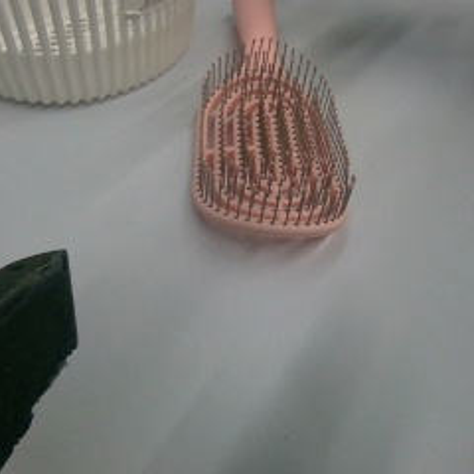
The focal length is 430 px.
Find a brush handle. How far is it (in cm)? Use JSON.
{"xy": [255, 32], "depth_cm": 26.7}
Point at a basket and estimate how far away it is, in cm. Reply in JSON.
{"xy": [48, 52], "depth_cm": 20.4}
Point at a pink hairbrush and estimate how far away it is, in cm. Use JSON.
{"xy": [271, 176], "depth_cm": 19.7}
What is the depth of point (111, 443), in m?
0.13
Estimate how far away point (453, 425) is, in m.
0.15
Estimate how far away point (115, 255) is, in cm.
17.7
